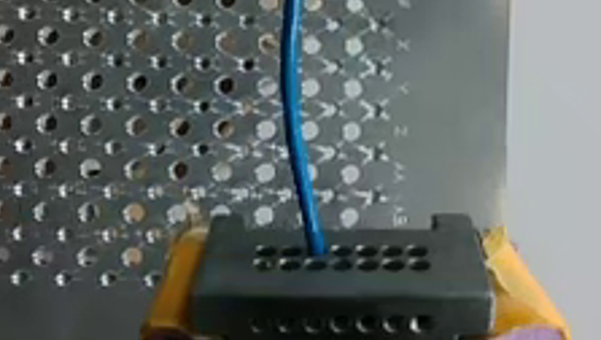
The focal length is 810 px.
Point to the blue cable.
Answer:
(295, 44)

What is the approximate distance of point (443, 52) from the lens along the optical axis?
0.37m

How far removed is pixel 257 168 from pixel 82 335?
11.0 cm

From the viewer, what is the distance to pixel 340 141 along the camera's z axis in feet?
1.23

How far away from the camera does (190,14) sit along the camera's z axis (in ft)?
1.23

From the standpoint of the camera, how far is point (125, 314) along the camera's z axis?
0.38 meters

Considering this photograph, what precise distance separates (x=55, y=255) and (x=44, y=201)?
2.5 centimetres

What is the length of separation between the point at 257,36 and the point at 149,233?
10.3cm

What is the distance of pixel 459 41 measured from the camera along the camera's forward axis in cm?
37.3

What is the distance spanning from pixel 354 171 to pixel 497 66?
0.08 m

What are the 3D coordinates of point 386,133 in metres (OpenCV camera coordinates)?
(0.040, -0.017, 0.374)

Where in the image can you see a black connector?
(340,276)

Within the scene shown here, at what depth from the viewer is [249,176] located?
37.5cm

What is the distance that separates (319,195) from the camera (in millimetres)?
375

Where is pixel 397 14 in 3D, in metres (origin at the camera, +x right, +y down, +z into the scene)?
(0.045, -0.072, 0.373)

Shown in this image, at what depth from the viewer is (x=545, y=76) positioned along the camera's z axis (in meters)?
0.38
